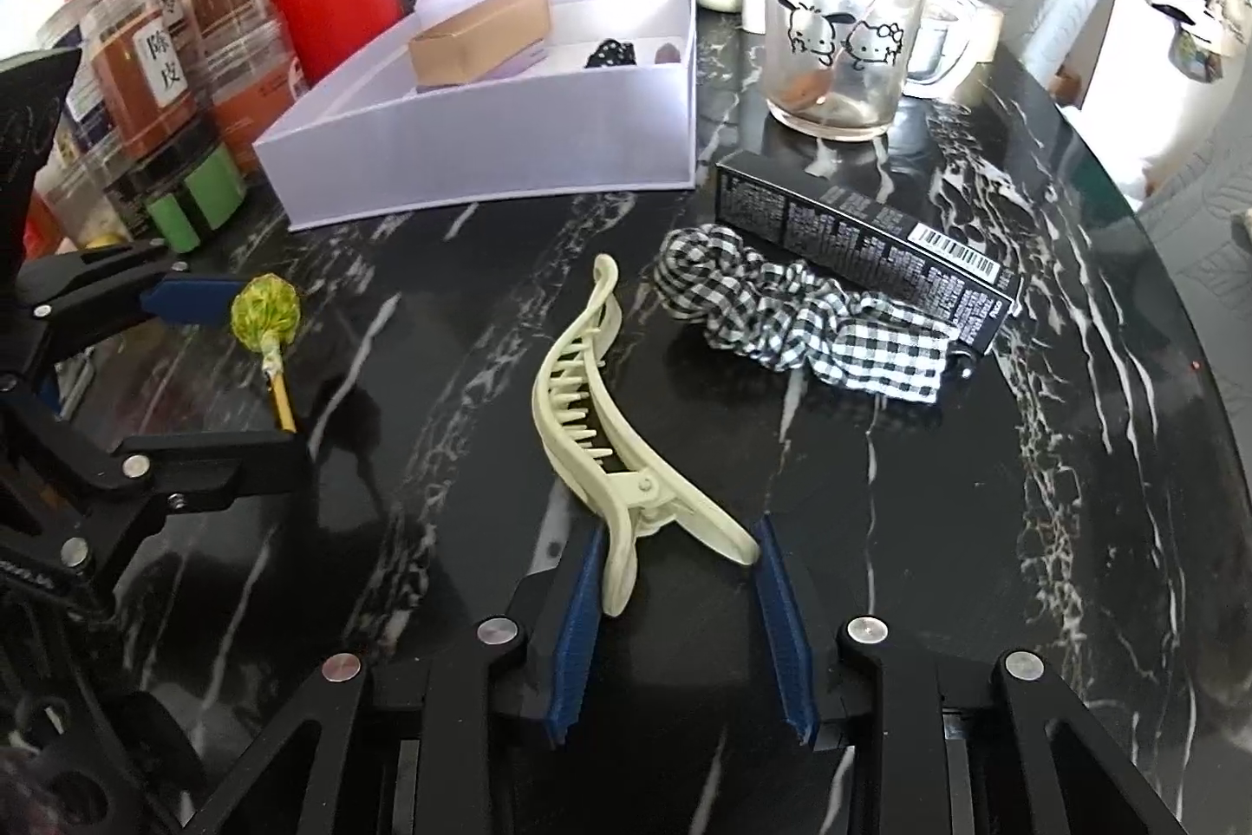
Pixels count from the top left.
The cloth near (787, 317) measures 31 millimetres across.
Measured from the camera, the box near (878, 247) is 165 millimetres away.
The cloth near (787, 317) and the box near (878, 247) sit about 49 millimetres from each other.
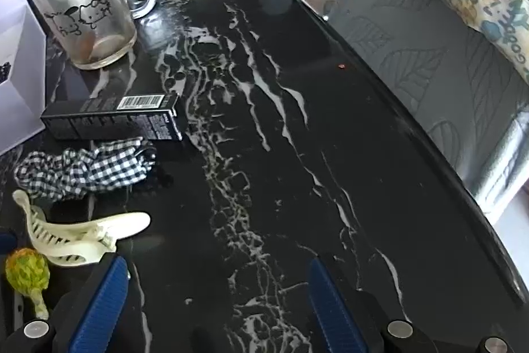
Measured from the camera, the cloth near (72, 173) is 202 millimetres away.
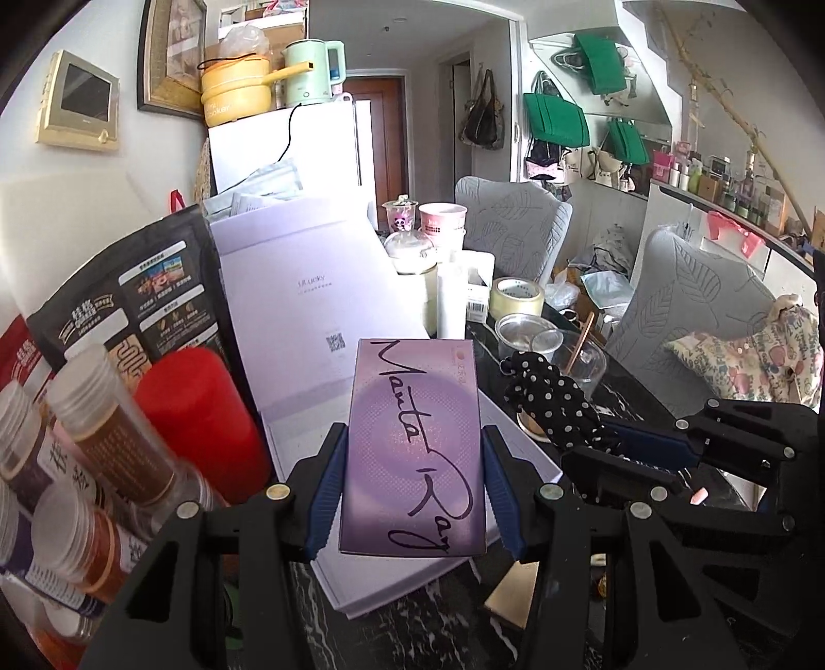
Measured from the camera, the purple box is 102 millimetres away.
